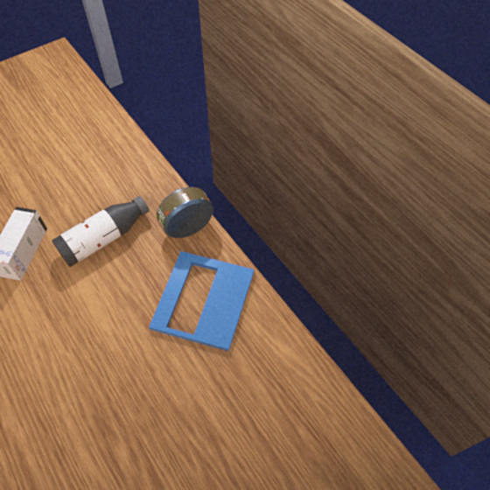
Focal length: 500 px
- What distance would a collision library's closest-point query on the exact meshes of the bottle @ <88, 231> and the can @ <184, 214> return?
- 1.2 in
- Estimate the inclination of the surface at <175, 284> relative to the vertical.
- 90°
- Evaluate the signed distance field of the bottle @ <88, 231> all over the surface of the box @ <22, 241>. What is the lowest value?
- 1.3 in
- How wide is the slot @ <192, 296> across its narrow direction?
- 1.6 in
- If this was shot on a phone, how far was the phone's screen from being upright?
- 58°
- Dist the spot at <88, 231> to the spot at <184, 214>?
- 5.8 in
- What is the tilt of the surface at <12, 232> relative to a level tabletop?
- 0°
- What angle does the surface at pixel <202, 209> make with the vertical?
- 0°
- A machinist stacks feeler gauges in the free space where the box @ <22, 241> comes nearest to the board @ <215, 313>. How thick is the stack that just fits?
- 8.6 in
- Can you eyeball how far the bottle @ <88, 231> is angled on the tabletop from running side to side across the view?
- 39°
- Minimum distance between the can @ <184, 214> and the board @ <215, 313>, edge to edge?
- 0.9 in
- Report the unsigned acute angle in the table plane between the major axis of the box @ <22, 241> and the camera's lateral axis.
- 79°
